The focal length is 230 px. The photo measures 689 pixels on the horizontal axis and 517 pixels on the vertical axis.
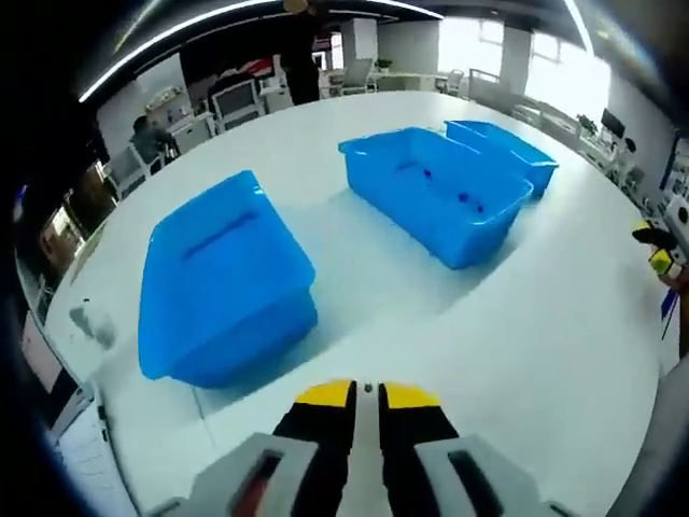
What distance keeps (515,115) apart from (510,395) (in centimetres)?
229.5

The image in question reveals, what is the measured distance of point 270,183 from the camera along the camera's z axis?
270mm

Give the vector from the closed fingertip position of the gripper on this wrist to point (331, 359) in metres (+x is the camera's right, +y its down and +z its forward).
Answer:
(-0.016, 0.000, 0.011)

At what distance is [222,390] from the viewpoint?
0.399 ft

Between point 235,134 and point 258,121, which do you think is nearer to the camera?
point 235,134

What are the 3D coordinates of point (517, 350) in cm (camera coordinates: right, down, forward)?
(11.1, 5.0, 12.7)

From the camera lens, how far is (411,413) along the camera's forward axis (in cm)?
7.5

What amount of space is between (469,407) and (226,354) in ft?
0.482

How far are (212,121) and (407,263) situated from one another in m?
2.823

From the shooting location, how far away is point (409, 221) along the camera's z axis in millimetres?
183

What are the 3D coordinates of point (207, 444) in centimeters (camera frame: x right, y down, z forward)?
(-10.5, 11.3, 9.7)

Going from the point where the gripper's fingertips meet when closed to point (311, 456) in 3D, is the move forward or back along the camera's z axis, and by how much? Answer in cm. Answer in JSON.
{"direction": "back", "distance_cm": 7.5}

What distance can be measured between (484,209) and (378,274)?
0.147 m

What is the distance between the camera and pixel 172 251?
0.574ft

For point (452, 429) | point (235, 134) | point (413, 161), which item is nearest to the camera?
point (452, 429)

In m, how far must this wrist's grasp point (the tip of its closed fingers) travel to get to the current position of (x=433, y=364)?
0.048

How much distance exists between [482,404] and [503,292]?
90mm

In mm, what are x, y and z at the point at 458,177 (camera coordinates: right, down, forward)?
(112, -117, 225)

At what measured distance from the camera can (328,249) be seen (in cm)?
19.0

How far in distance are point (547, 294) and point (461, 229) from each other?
108mm

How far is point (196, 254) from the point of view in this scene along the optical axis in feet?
0.639

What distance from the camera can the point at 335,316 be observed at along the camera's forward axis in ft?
0.503

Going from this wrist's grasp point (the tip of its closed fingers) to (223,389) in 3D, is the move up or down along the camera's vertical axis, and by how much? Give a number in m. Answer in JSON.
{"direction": "down", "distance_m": 0.025}

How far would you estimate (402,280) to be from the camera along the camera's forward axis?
0.549ft

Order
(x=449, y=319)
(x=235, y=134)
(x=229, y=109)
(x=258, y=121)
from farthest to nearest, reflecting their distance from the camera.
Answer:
(x=229, y=109) > (x=258, y=121) > (x=235, y=134) > (x=449, y=319)

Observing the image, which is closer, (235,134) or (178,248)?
(178,248)

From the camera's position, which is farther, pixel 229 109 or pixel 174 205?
pixel 229 109
